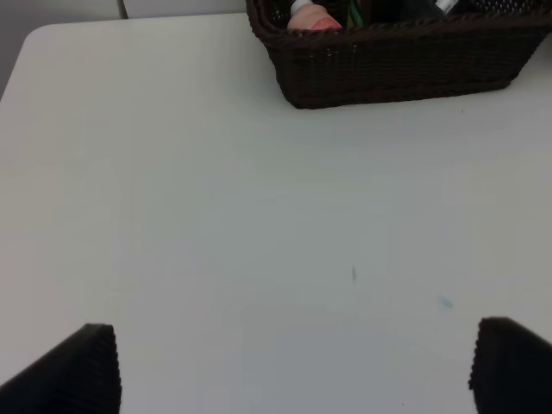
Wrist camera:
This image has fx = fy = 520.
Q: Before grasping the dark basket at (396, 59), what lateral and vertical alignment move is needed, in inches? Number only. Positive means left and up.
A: (-3.9, 0.6)
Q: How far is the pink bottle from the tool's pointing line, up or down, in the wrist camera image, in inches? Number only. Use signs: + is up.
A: 1.9
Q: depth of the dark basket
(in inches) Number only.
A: 18.1
